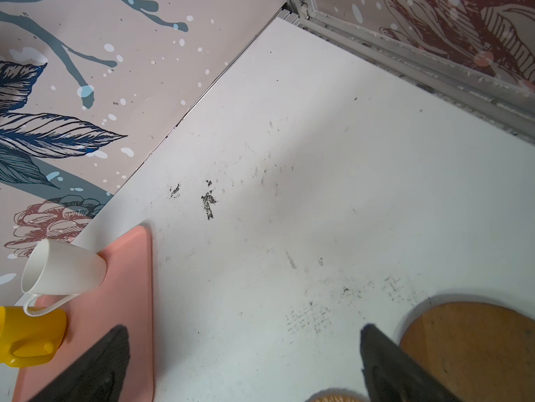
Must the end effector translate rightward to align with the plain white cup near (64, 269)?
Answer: no
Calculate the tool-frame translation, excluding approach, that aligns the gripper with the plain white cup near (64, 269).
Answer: left 11.4 inches, down 6.8 inches
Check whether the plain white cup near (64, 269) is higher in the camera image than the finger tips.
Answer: yes
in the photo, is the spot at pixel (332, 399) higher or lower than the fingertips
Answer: lower
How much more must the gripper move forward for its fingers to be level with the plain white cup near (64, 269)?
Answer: 9.2 inches
